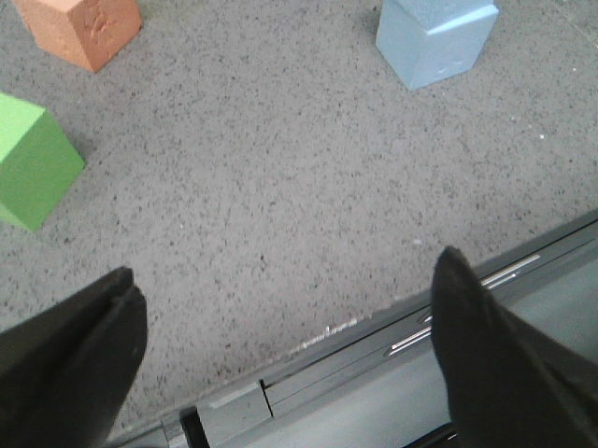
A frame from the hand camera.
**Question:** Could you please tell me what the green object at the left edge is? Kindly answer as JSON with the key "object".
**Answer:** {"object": "block"}

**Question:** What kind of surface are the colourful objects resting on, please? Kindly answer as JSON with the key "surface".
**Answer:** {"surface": "grey speckled countertop"}

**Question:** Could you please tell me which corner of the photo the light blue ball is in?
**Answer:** Top right, but it's a block.

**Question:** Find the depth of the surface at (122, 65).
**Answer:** It's about 37.7cm away.

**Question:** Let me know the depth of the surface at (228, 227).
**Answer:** 31.1cm from the camera.

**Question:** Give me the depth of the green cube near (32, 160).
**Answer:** It's 28.1cm away.

